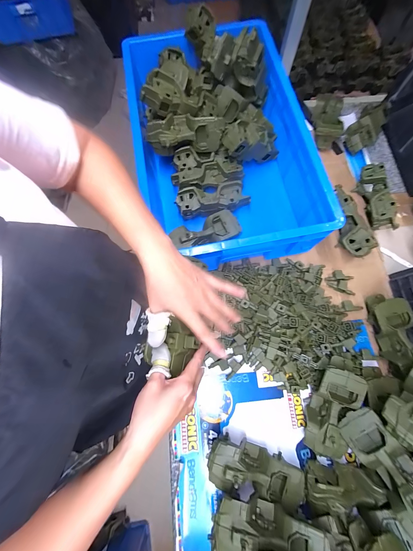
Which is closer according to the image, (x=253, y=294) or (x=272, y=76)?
(x=253, y=294)

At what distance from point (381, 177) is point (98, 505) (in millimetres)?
793

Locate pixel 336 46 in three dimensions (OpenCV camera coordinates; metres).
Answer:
(0.783, -1.378, 1.238)

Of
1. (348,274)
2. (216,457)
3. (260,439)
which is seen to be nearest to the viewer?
(216,457)

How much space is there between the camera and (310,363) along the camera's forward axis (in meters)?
0.457

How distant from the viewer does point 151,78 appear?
465 millimetres

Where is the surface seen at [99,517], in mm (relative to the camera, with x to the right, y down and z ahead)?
(-108, 247, 223)

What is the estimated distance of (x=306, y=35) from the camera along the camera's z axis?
128.1 cm

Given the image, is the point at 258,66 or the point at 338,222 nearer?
the point at 338,222

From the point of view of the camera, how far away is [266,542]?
33.1 cm

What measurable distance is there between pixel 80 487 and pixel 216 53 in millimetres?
800

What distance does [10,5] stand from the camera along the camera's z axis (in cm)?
105.7

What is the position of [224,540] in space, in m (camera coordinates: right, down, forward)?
(0.029, 0.422, 0.344)

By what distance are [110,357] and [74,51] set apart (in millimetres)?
1999

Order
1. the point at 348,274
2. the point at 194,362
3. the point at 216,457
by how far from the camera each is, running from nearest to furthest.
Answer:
the point at 194,362, the point at 216,457, the point at 348,274

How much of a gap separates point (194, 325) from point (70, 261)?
148mm

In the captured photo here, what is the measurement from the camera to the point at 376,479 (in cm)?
39.8

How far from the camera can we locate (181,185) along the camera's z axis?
0.540 metres

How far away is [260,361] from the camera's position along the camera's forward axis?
0.484 m

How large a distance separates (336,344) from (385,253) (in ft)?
0.952

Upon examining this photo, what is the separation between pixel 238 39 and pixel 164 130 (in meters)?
0.249

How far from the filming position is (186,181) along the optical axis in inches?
21.12
